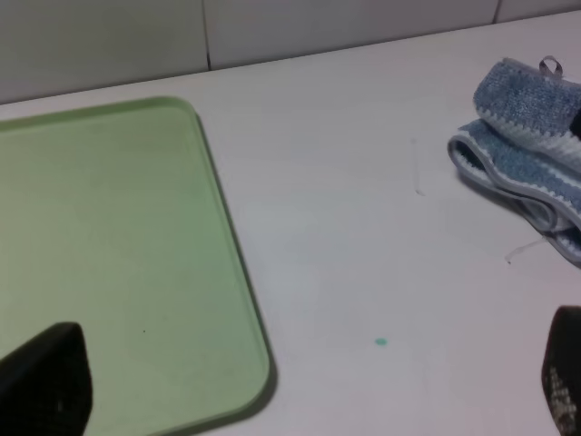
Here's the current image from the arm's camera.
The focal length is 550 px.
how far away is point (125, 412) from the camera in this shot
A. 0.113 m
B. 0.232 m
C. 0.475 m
A.
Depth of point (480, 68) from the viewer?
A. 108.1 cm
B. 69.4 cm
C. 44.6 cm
B.
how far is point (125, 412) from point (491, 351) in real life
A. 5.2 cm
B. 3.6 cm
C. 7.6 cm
C.
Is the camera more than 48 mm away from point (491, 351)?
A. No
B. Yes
B.
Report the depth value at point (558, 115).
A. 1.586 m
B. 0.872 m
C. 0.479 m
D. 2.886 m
C.
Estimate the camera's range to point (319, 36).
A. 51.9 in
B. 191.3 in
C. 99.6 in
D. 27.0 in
D.
